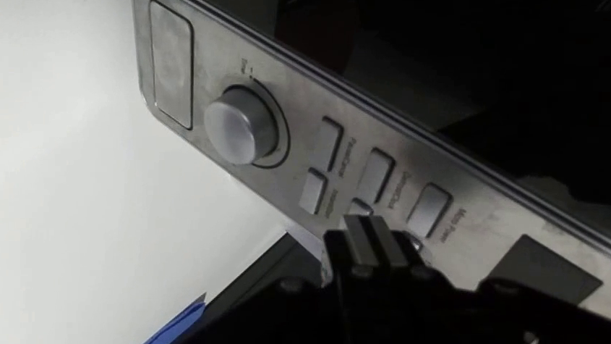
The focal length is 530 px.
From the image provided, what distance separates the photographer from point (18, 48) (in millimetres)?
220

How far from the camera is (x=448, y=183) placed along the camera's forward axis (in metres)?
0.174

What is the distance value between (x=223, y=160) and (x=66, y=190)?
0.102m

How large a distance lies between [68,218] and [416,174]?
22.0 cm

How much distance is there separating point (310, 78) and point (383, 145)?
0.036 meters

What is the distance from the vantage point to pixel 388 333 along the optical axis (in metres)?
0.100

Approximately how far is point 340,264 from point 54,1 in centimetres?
17.2

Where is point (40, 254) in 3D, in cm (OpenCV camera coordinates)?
(-15.6, 4.9, 30.3)

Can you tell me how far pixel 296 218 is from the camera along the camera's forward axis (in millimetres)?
240

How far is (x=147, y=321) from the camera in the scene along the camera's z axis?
48.4 centimetres

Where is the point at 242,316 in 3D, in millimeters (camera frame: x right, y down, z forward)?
(-13, 30, 109)

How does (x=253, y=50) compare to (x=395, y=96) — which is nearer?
(x=395, y=96)

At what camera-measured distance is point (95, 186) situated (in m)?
0.312

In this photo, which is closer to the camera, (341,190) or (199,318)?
(341,190)

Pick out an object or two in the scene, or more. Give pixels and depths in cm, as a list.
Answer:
- micro power button (429, 211): 18.4 cm
- dark display (546, 269): 16.6 cm
- round knob (240, 127): 21.6 cm

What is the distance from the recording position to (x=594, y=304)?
0.529ft

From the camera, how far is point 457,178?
0.561ft

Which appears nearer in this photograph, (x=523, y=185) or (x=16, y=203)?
(x=523, y=185)
